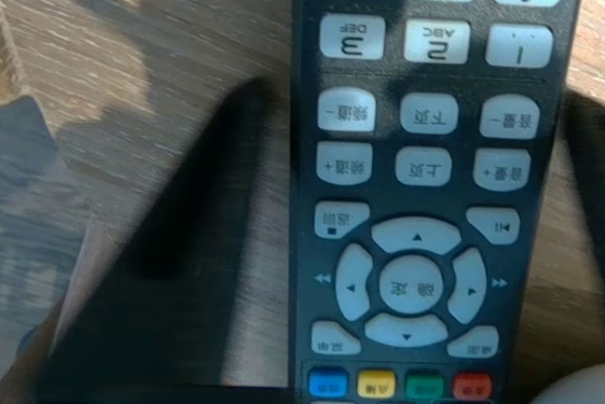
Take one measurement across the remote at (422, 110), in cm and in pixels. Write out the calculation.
True size ≈ 4.7 cm
Edge pixels: (292, 109), (558, 113)
Size in the image = √((558 - 292)² + (113 - 109)²) = 266 px
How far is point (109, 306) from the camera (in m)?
0.071
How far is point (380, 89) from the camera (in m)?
0.104
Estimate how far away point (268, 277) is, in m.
0.141
